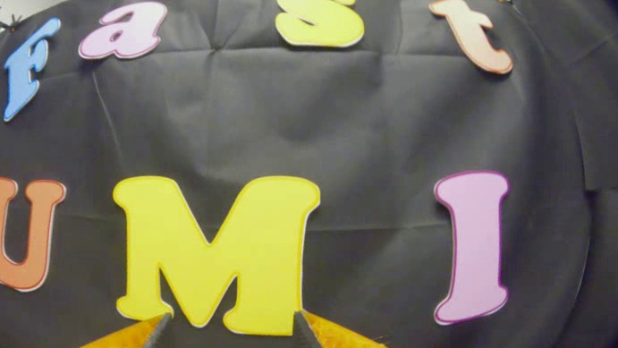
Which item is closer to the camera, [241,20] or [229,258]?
[229,258]

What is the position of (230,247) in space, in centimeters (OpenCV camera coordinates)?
(-12.3, 13.4, 43.2)

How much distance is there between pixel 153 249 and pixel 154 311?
0.135 m

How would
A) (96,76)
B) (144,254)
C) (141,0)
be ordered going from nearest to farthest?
(144,254), (96,76), (141,0)

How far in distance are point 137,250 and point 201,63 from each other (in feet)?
1.431

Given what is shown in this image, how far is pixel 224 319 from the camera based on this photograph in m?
0.407

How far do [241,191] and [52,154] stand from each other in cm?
44.6

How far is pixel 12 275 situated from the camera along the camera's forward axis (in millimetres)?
334

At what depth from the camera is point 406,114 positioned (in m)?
0.515

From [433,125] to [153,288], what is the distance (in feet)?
2.009

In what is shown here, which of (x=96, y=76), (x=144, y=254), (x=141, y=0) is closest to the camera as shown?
(x=144, y=254)

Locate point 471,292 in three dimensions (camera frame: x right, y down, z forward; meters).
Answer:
(0.310, 0.224, 0.411)

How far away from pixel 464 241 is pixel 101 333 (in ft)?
2.319

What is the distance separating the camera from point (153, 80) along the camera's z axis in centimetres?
49.0

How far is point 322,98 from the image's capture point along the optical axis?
514 millimetres

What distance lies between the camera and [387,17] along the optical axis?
56.5cm

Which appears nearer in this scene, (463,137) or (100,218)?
(100,218)

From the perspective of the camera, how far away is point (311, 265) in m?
0.440

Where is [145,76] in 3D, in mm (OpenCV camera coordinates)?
(-323, -239, 489)

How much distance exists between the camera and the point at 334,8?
565 mm

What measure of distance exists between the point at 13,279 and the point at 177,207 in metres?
0.489

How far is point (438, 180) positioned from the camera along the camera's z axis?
48.0cm

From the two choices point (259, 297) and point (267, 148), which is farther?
point (267, 148)
